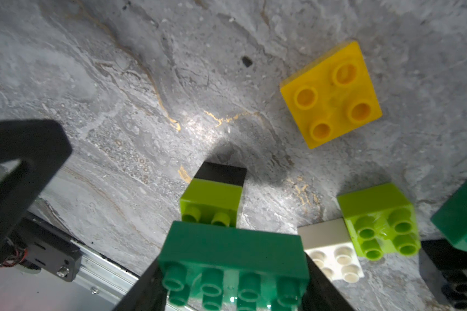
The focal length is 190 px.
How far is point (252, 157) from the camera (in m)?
0.119
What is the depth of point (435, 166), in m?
0.101
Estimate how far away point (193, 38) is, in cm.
9.5
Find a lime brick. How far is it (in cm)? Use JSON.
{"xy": [378, 219], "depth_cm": 10.1}
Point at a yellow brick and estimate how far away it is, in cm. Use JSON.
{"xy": [332, 94], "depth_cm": 7.9}
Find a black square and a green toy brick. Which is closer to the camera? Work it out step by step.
Black square: at (221, 174), depth: about 11.4 cm
Green toy brick: at (232, 245), depth: about 7.7 cm
Comparison: 7.7 < 11.4
Closer to the camera: green toy brick
